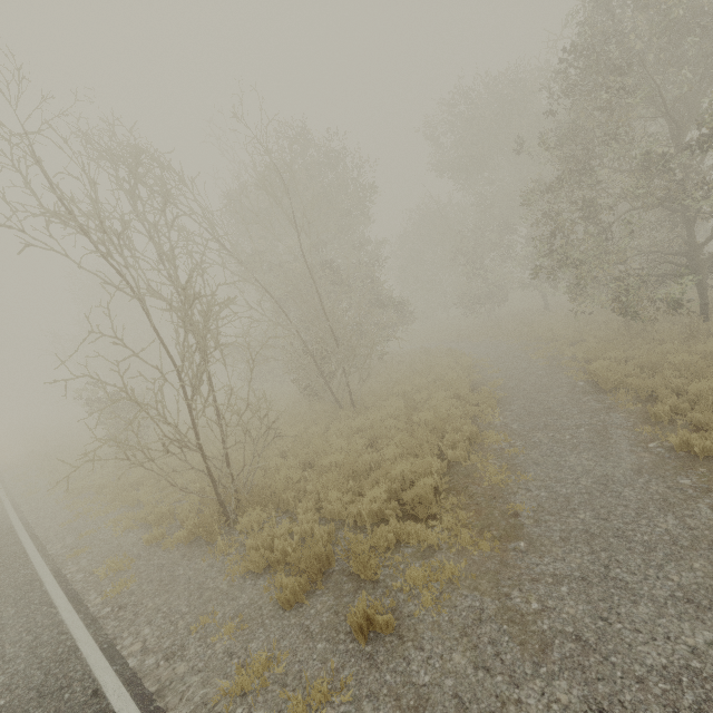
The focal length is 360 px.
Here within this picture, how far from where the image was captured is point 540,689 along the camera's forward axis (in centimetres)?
336

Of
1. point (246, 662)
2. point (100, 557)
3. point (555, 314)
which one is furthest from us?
point (555, 314)

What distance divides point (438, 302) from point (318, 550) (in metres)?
33.4

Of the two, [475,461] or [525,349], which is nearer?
[475,461]

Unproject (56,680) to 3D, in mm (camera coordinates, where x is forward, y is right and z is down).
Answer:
(4711, -3967, 4277)

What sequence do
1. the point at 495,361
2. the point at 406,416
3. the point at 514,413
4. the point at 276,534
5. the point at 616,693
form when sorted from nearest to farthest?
1. the point at 616,693
2. the point at 276,534
3. the point at 514,413
4. the point at 406,416
5. the point at 495,361

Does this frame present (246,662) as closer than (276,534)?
Yes

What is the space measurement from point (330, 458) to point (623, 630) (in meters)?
6.47

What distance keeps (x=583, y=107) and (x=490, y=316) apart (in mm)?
19241

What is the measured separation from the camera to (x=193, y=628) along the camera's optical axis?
520 centimetres

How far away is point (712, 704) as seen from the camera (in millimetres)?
2941

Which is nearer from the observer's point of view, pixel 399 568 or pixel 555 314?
pixel 399 568

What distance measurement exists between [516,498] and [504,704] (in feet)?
11.9

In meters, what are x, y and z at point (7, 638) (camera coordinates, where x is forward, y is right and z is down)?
(5.75, -5.64, 4.56)

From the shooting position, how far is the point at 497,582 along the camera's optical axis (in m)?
4.69

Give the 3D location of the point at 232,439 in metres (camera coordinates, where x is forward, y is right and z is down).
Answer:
(14.23, -4.96, 3.31)

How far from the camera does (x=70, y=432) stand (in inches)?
1075

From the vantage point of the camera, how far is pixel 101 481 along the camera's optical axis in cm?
1244

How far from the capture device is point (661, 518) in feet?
17.1

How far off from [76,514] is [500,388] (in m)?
14.2

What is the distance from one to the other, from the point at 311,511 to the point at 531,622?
4335 mm

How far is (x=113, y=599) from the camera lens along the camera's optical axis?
6.36m

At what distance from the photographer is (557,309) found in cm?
2625
